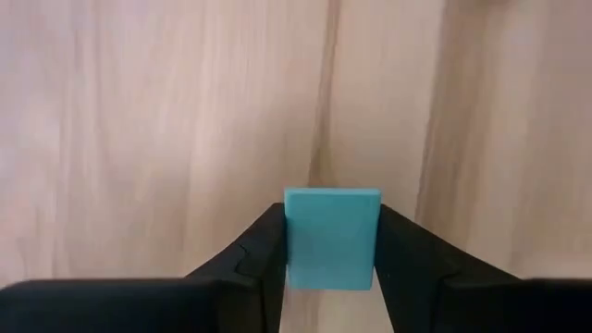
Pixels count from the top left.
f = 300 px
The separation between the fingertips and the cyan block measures 0.016 m.
